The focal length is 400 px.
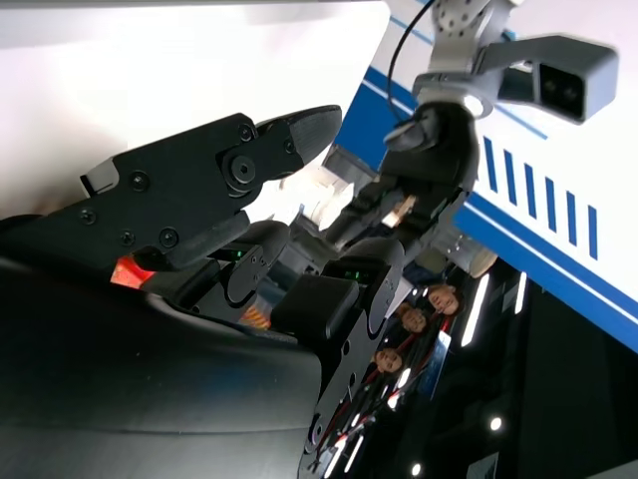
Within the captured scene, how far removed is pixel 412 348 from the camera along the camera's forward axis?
15.534 feet

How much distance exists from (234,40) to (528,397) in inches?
152.99

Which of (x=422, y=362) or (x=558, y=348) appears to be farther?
(x=422, y=362)

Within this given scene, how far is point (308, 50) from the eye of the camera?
1.508 ft

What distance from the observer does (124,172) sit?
6.8 cm

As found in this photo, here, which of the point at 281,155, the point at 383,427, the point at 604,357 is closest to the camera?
the point at 281,155

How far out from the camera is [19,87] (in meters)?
0.204

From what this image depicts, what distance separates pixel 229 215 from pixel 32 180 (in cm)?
22.8

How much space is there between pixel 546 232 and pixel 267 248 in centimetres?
116.2

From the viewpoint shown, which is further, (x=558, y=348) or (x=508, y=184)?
(x=558, y=348)

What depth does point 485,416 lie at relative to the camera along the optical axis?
367.1 cm

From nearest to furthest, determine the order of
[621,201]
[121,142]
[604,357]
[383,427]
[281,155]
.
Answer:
[281,155] → [121,142] → [621,201] → [604,357] → [383,427]

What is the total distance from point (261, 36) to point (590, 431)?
11.104ft

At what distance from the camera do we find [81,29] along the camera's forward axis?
21.7 centimetres

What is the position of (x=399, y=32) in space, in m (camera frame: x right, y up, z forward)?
(0.213, 0.577, 1.075)

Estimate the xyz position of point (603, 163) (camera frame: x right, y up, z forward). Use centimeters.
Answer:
(69.7, 19.6, 96.2)

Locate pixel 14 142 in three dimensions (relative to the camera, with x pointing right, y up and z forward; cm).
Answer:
(-17.2, 5.6, 21.8)

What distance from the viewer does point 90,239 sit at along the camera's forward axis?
0.065m

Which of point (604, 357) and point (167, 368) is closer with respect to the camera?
point (167, 368)

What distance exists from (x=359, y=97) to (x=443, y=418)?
3.942m

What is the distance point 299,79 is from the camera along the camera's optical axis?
481mm

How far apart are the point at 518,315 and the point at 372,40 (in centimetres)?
437.7

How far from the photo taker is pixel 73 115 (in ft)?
0.794
